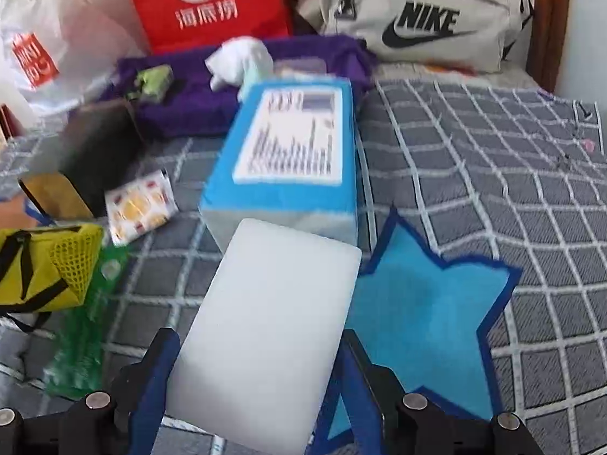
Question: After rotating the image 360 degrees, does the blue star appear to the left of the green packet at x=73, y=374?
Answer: no

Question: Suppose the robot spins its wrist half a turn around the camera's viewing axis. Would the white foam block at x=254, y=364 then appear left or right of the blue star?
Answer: right

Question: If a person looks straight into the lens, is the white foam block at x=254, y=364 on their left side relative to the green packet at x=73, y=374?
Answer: yes

